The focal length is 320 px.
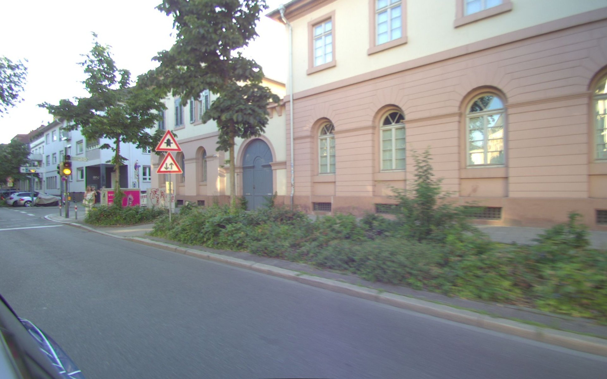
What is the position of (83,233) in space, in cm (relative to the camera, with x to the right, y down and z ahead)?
(-824, 169, 1208)

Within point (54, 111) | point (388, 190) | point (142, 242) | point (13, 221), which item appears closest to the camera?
point (142, 242)

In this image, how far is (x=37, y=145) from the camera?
2097 inches

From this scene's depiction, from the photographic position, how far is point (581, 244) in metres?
4.90

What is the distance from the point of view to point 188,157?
20.9 meters

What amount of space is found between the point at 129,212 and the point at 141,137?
350 centimetres

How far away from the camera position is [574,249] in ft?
16.3

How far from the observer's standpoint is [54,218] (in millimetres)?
18436

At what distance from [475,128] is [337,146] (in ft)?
16.5

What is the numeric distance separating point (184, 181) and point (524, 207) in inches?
739

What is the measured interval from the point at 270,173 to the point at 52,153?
150 ft

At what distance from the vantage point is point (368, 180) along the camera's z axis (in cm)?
1217

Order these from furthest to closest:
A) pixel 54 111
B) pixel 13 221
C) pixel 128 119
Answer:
pixel 13 221
pixel 128 119
pixel 54 111

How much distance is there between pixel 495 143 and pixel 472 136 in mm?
717

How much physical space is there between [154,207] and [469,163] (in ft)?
44.6

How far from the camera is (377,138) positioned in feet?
40.1

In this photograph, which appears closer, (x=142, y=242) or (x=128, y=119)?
(x=142, y=242)

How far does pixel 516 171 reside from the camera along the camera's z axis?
9.06 meters

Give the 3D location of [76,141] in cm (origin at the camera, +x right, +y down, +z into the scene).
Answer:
(-2640, -548, 3755)

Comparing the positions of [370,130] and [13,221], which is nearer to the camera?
[370,130]

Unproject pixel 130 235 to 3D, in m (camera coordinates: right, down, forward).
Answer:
(-5.93, 1.61, 11.11)

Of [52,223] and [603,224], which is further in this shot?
[52,223]

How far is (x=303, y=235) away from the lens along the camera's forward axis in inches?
301
